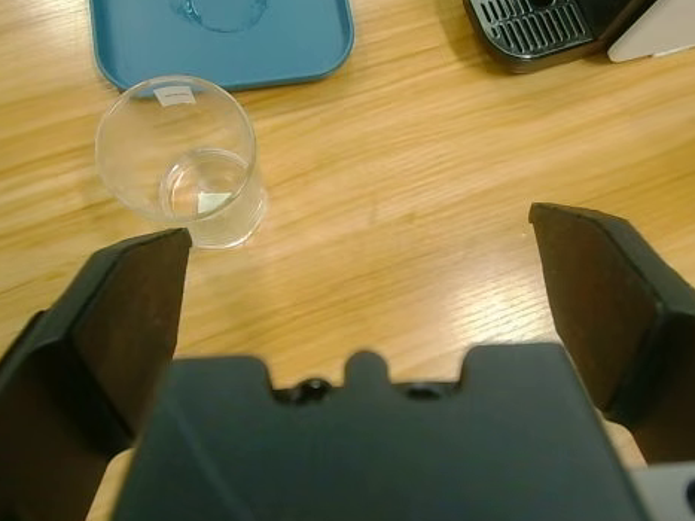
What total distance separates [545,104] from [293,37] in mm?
186

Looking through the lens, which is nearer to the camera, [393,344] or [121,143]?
[121,143]

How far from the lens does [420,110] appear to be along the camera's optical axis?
310mm

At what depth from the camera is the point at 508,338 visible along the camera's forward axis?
11.35 inches

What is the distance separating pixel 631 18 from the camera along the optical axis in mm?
281

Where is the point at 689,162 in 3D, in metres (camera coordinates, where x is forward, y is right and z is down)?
(0.321, 0.253, -0.072)

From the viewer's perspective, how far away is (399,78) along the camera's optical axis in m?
0.313

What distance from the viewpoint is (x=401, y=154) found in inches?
11.96

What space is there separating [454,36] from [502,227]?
0.145 meters

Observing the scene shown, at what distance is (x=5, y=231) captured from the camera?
0.273 m

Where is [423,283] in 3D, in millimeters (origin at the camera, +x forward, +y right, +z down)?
(290, 50, 15)

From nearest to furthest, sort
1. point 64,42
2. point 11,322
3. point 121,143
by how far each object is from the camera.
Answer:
point 121,143
point 11,322
point 64,42

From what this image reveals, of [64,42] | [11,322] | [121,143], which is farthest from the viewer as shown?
[64,42]

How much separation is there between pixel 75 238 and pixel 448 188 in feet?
0.795

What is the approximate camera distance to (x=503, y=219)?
0.302 metres

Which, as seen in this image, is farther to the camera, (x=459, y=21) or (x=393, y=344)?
(x=459, y=21)

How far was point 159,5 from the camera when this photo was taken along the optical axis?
305 mm

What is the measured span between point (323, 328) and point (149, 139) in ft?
0.548

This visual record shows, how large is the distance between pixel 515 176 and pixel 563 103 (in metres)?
0.070

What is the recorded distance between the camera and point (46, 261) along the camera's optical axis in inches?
10.71

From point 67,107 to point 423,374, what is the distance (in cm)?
28.7

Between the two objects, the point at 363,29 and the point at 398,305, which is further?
the point at 363,29

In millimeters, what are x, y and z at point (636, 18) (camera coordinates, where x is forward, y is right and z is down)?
(281, 186, -156)
